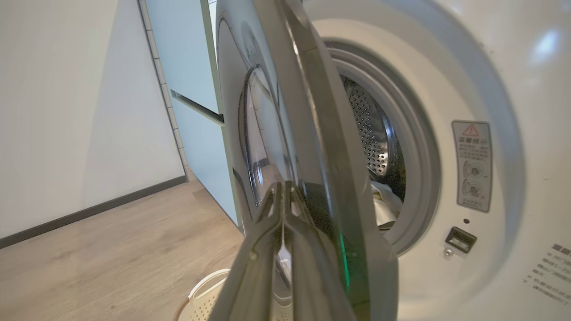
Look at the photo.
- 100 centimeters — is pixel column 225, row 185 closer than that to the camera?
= Yes
